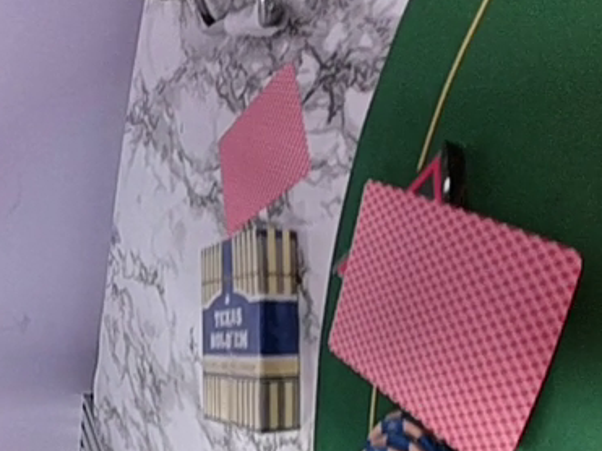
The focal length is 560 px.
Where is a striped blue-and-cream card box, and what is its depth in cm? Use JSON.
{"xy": [252, 328], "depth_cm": 24.6}
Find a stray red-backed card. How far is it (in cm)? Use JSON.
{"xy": [265, 150], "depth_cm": 27.8}
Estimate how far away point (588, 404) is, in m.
0.118
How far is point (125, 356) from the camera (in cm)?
50.6
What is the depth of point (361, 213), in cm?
18.8
